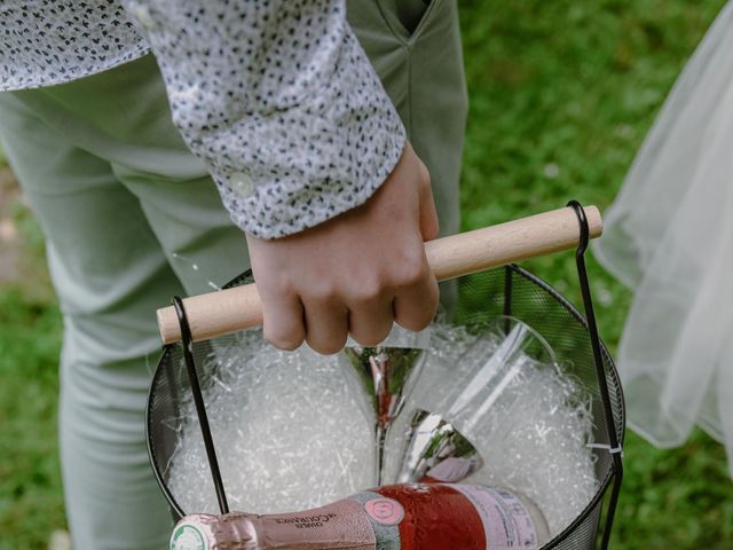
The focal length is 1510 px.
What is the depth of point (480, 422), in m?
0.815
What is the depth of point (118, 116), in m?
0.782
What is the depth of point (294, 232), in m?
0.652
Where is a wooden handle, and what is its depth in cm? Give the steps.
Location: (439, 258)
Opposite edges: (160, 327), (600, 220)
Size in pixels = sqrt((600 - 160)**2 + (327 - 220)**2) = 453 px
Physical size ~ 20.5 cm
Distance = focal length * physical size / size in pixels = 1510 * 20.5 / 453 = 68.3 cm
